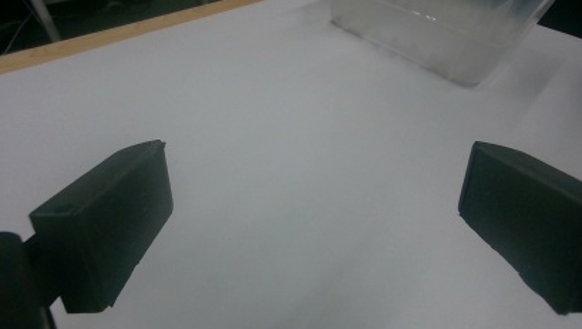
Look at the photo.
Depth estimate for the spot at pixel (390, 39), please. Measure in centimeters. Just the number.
36.9
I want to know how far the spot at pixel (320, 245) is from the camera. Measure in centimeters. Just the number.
19.6
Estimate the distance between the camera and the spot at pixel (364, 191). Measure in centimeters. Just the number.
23.0
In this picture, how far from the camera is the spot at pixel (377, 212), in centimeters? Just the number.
21.7
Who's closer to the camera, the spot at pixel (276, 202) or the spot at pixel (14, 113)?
spot at pixel (276, 202)
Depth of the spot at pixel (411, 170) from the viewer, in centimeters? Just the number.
24.9
